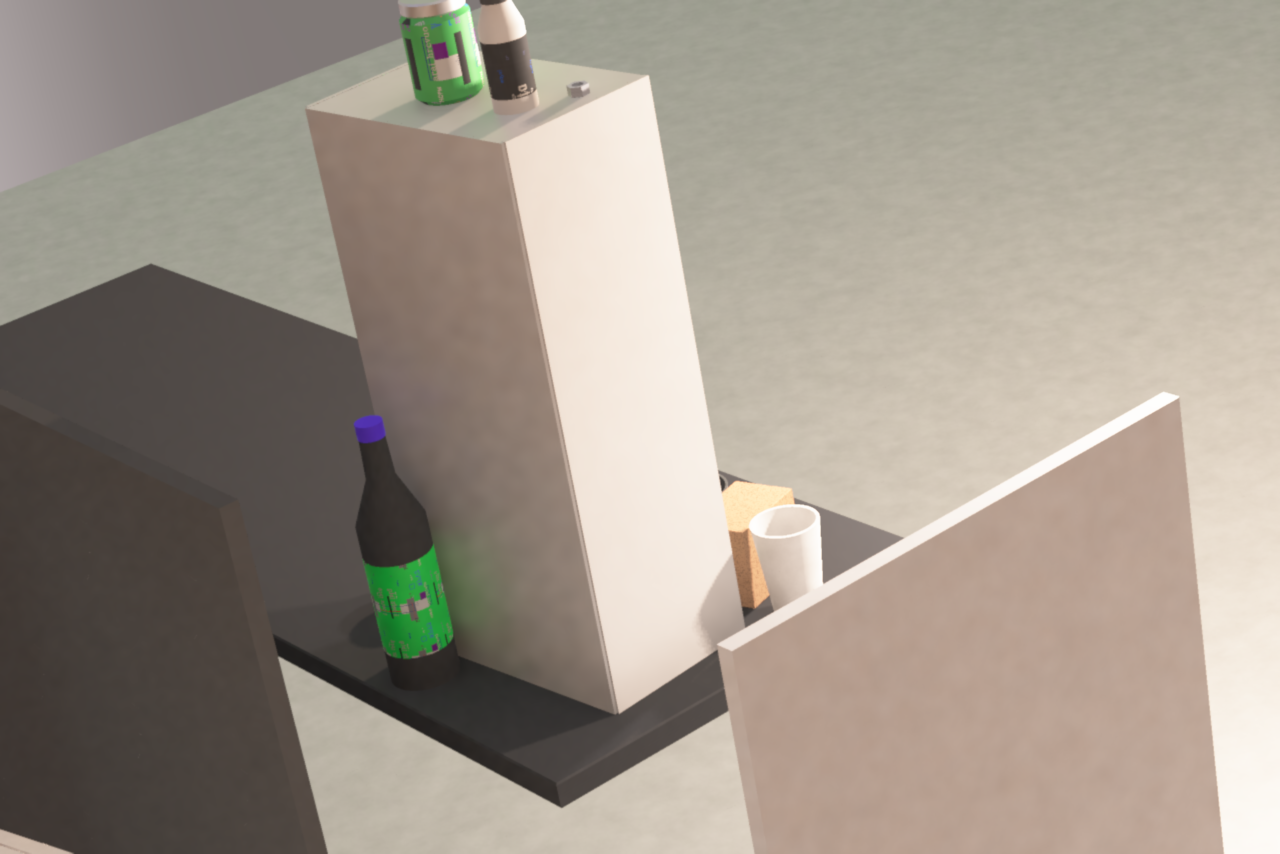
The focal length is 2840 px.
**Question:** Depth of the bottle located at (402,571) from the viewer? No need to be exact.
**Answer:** I'd estimate 3.0 m.

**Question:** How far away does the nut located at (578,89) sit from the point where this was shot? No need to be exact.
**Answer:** That's 2.7 m.

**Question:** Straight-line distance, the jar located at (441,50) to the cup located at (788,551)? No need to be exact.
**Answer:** Straight line: 0.6 m.

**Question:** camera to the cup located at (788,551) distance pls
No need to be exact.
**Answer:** The depth is 3.0 m.

